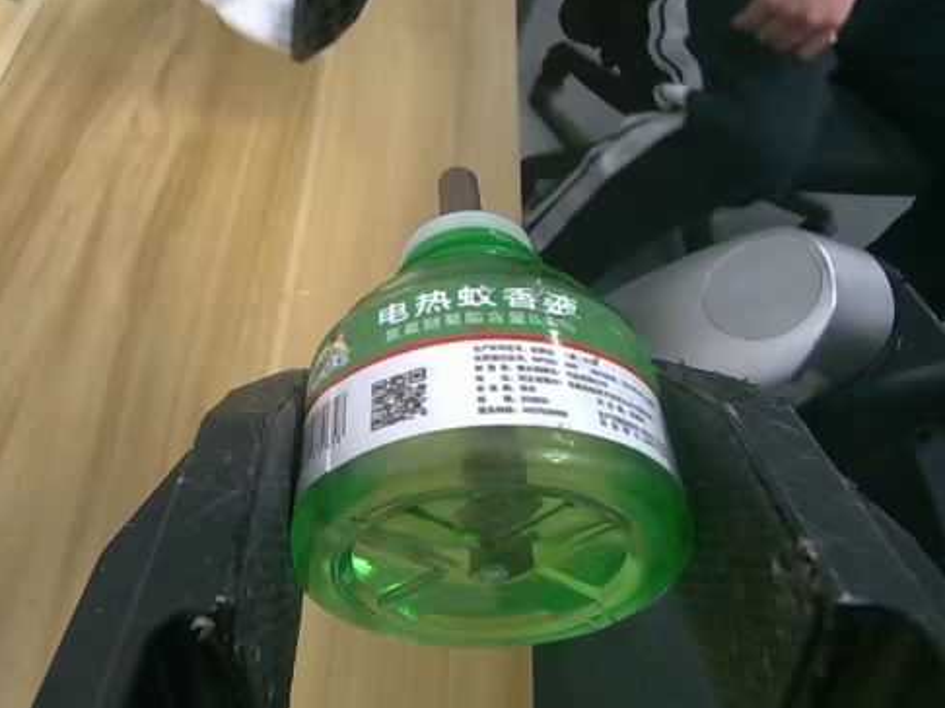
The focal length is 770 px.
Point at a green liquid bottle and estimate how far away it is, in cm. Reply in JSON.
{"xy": [485, 434], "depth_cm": 6.8}
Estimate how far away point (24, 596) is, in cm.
23.4
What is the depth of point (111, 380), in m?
0.276
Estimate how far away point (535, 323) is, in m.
0.077
